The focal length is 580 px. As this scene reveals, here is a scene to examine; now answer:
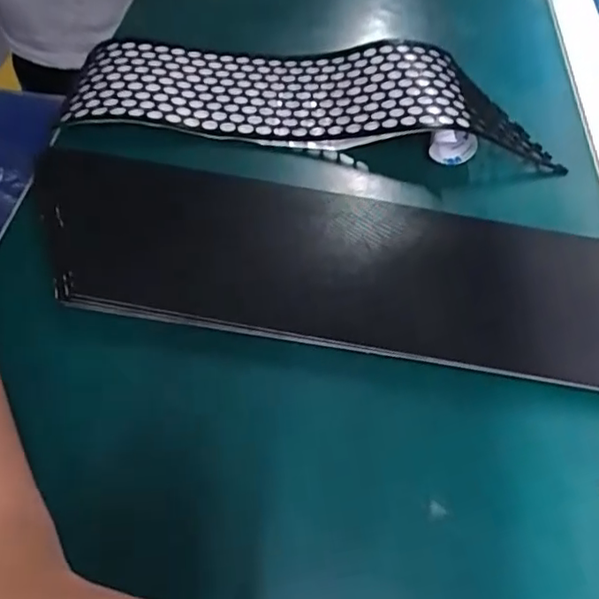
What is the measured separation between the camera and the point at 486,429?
0.879ft

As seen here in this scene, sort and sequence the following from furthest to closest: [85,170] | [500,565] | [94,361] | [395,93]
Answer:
[395,93], [85,170], [94,361], [500,565]

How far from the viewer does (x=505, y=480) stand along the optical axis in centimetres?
25.6

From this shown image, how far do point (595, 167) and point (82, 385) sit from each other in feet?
1.147

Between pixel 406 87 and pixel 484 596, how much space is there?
304 mm

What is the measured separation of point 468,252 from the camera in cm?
34.4

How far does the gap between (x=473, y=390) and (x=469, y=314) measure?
0.297 ft

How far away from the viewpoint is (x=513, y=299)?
0.351 m

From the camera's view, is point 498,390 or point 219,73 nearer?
point 498,390

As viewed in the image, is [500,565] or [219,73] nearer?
[500,565]

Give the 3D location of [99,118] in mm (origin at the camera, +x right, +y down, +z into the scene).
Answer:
(-125, -112, 362)

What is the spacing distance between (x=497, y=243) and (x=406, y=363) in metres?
0.106

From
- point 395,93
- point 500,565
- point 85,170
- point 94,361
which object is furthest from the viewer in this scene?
point 395,93

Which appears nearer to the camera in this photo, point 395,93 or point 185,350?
point 185,350

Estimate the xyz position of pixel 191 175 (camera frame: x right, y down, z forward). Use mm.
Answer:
(-62, -71, 331)

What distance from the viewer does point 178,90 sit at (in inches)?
15.23

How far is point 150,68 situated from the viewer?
397 mm

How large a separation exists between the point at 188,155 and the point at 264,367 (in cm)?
14.9

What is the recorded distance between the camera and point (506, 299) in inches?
13.87

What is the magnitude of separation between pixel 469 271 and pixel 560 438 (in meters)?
0.115

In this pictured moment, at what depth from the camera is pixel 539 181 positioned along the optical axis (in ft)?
1.254

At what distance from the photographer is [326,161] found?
1.246 ft

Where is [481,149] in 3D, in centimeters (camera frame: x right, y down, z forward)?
(12.1, -9.9, 38.5)
